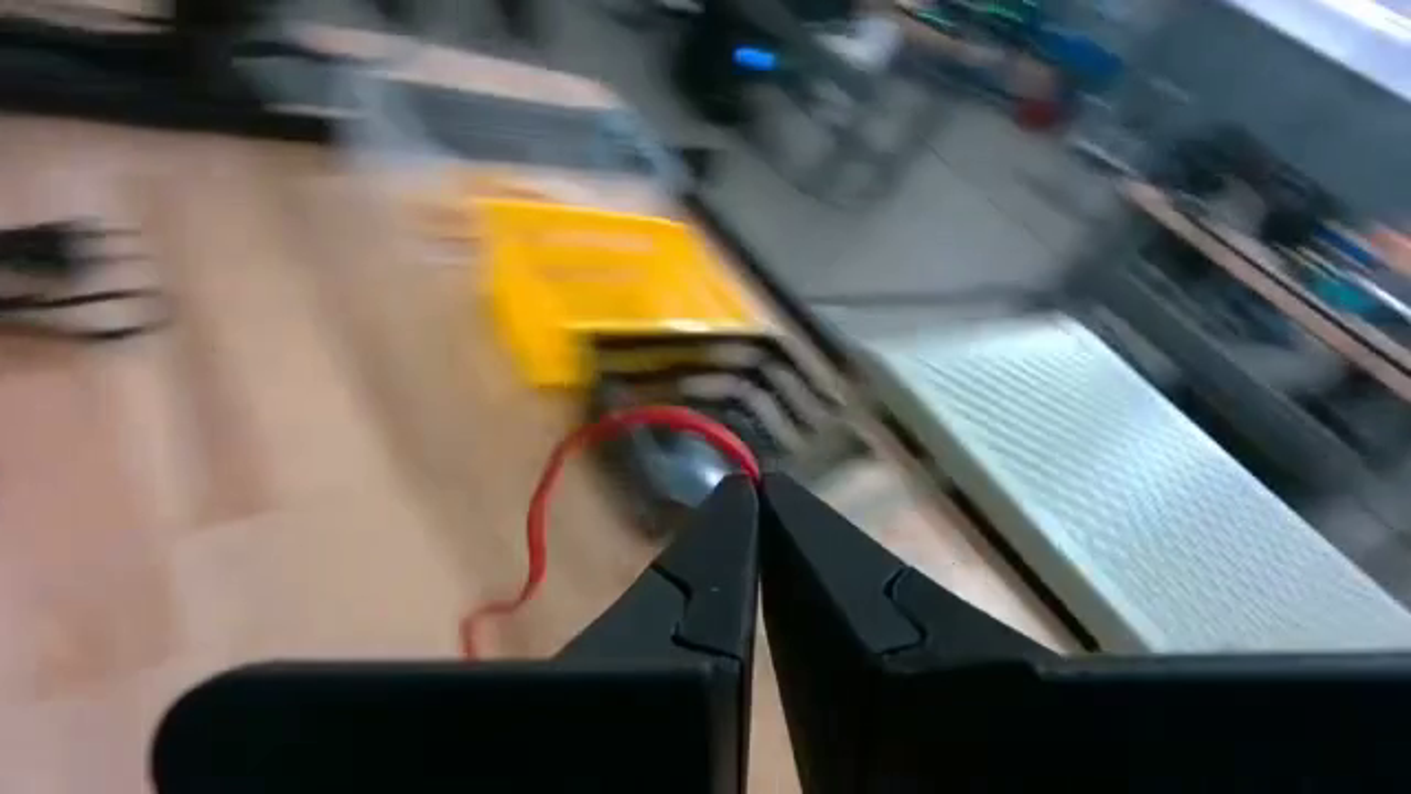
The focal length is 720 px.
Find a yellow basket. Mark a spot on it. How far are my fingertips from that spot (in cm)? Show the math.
Where the fingertips would meet: pixel (770, 512), depth ≈ 10.9 cm
Yellow basket: pixel (600, 274), depth ≈ 49.3 cm
Ahead = object depth - fingertip depth = 49.3 - 10.9 = 38.4 cm
Right of the fingertips ≈ -7.9 cm
Down from the fingertips ≈ -9.8 cm
Straight-line distance = √(ahead² + right² + down²) = √(38.4² + (-7.9)² + (-9.8)²) = 40.4 cm
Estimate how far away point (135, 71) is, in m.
0.41
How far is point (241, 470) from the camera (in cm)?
29.6
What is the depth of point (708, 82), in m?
3.35
